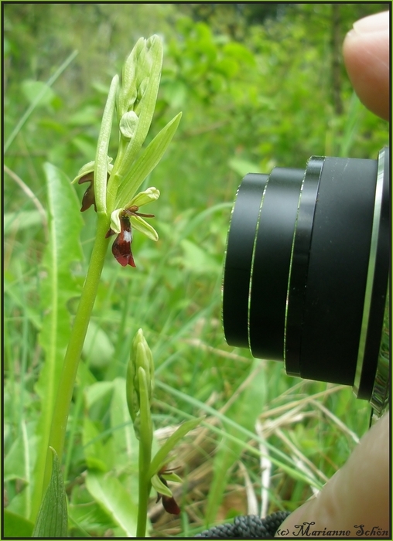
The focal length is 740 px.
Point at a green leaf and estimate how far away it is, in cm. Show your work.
Pixel: (55, 302)
Opposite edges: (33, 518), (64, 175)
Size in the image = √((64 - 33)² + (518 - 175)²) = 344 px
Real size ≈ 9.0 cm
Depth = focal length × real size / size in the image = 740 × 9.0 / 344 = 19.4 cm
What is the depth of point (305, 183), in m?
0.15
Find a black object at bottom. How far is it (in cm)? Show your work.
Pixel: (247, 528)
Opposite edges: (195, 536), (289, 514)
Size in the image = √((289 - 195)² + (536 - 514)²) = 97 px
Real size ≈ 2.0 cm
Depth = focal length × real size / size in the image = 740 × 2.0 / 97 = 15.3 cm
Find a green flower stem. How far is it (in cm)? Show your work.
Pixel: (77, 345)
Opposite edges: (45, 489), (105, 216)
Size in the image = √((105 - 45)² + (489 - 216)²) = 280 px
Real size ≈ 5.1 cm
Depth = focal length × real size / size in the image = 740 × 5.1 / 280 = 13.5 cm
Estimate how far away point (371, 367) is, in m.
0.14
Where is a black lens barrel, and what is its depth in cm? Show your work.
Pixel: (306, 265)
Opposite edges: (295, 374), (320, 158)
Size in the image = √((320 - 295)² + (374 - 158)²) = 217 px
Real size ≈ 4.3 cm
Depth = focal length × real size / size in the image = 740 × 4.3 / 217 = 14.7 cm
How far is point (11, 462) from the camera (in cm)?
18.2
